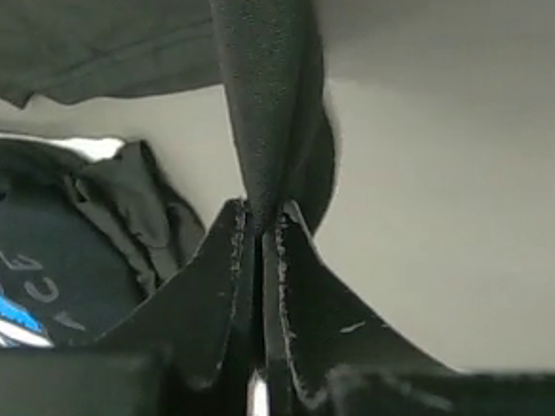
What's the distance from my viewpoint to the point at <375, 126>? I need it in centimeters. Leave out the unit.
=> 33.7
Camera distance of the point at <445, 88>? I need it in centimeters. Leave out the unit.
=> 30.4
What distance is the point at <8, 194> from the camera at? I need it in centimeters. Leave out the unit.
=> 40.9
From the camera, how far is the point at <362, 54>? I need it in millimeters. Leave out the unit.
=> 313
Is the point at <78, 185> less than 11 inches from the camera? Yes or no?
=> No.
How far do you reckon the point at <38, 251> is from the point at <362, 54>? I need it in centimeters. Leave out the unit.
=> 26.2
